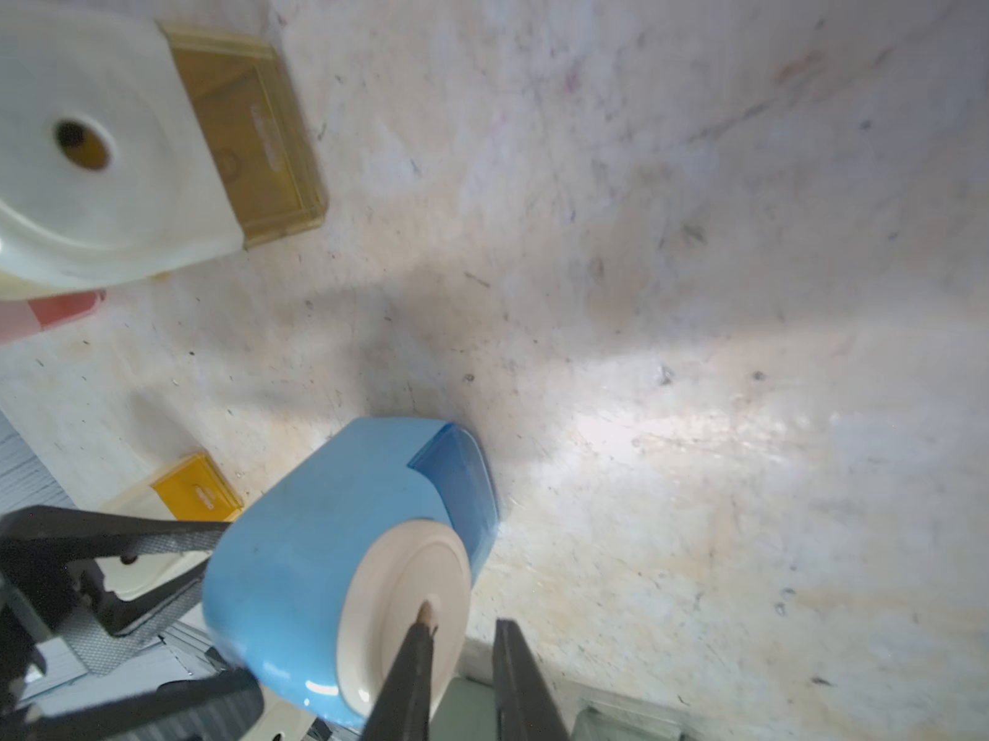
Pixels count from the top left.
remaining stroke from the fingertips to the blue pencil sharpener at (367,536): 0.022 m
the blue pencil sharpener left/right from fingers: 0.028 m left
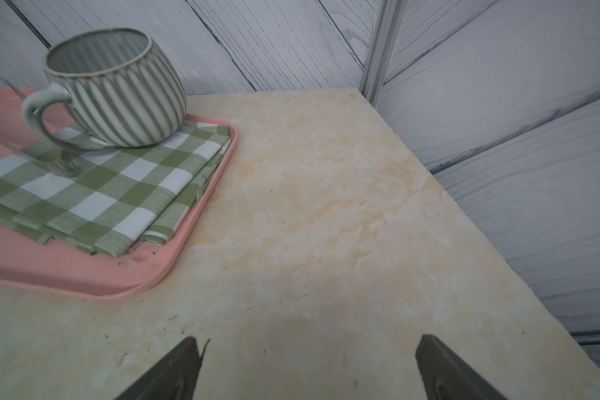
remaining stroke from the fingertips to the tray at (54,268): 0.066 m
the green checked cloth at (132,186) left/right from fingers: 0.174 m left
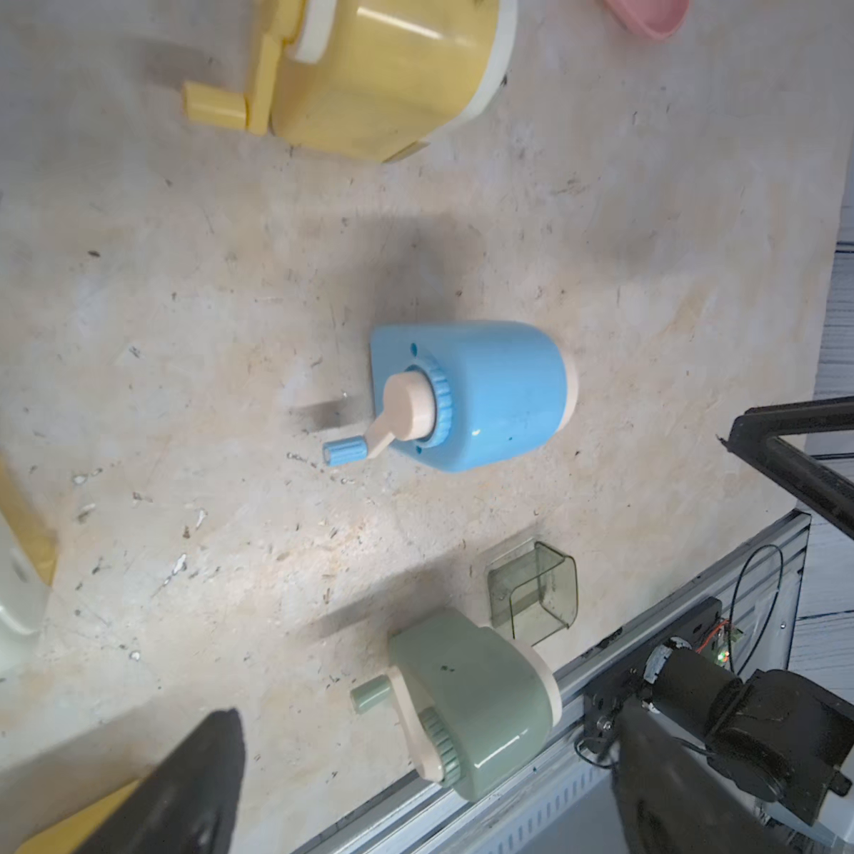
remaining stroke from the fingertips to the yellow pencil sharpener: 0.118 m
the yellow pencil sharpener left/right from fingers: 0.011 m left
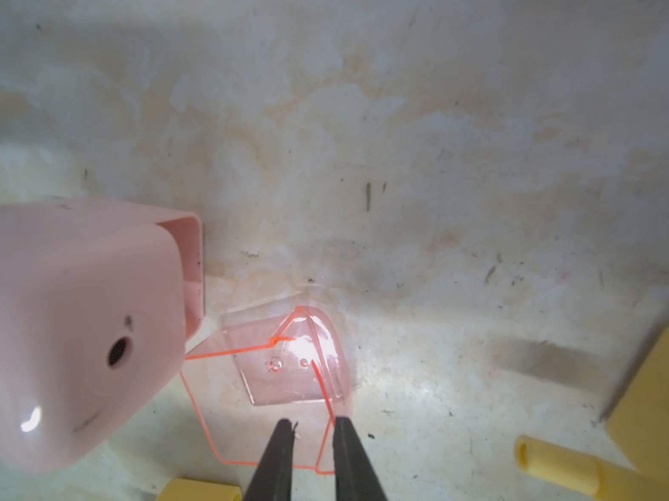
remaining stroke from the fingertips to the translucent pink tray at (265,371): 0.043 m
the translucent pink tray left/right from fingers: 0.027 m left
